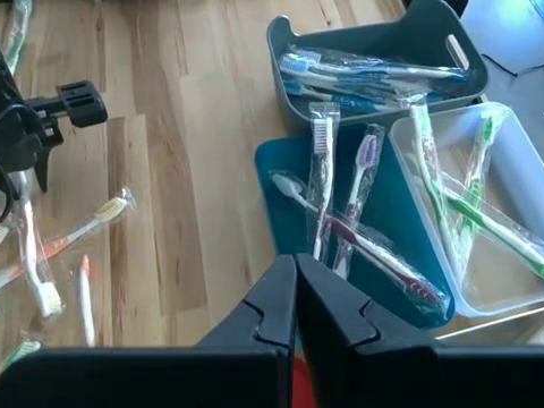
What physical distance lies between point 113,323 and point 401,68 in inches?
14.89

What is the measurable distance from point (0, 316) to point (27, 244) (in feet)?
0.225

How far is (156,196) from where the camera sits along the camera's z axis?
377 mm

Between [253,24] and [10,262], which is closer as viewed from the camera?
[10,262]

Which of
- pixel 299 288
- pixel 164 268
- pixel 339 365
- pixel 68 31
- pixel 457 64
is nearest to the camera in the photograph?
pixel 339 365

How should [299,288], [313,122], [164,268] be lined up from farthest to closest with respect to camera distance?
[164,268] → [313,122] → [299,288]

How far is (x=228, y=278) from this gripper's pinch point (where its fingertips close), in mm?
247

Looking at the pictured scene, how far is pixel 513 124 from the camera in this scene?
0.347 m

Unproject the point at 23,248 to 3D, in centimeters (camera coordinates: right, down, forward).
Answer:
(-24.2, 4.3, 34.7)

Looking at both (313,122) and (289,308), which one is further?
(313,122)

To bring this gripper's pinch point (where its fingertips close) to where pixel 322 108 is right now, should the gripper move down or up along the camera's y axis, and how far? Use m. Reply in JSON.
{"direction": "up", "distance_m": 0.100}

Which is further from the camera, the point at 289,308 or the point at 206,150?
the point at 206,150

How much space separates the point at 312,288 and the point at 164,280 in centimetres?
28.7

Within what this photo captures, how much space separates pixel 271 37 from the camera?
374 millimetres

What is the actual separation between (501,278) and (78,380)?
384 mm

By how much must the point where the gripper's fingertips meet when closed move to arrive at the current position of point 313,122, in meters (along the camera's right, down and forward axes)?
(0.027, -0.089, 0.208)

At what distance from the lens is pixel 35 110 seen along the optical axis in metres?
0.313

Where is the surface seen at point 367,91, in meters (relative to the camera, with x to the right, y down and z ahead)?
(0.106, -0.126, 0.409)

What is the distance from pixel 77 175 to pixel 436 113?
0.371m

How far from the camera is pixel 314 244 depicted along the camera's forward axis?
1.042ft

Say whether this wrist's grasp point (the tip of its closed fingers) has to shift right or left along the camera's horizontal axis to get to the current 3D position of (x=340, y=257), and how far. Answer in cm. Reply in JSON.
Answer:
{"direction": "right", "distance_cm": 5.2}

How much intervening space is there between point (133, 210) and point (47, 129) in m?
0.106

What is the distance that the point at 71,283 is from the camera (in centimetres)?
33.7

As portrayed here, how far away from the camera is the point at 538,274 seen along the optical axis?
332 millimetres

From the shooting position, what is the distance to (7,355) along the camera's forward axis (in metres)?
0.308

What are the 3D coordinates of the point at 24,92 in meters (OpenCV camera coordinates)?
(-0.295, -0.133, 0.425)

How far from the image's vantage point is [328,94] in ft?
1.382
